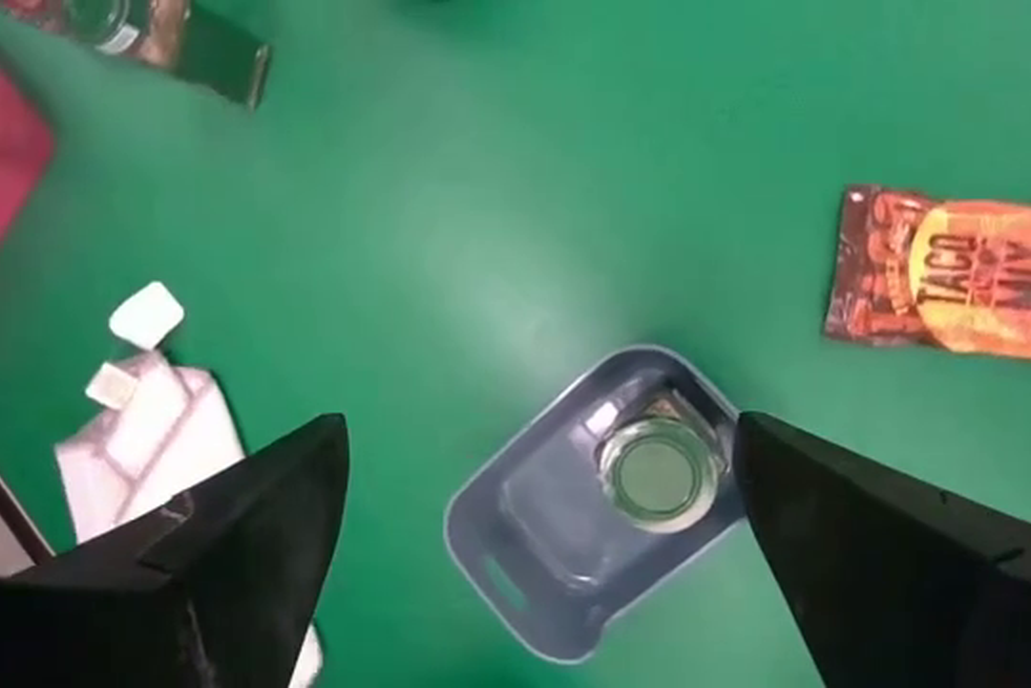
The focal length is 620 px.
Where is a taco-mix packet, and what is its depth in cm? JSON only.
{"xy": [974, 274], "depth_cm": 28.5}
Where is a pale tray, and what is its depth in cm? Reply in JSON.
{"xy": [529, 545], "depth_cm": 35.9}
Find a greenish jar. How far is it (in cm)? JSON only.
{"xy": [657, 474], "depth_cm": 23.6}
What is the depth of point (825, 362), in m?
0.32
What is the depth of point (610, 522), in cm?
34.9
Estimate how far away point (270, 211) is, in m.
0.41
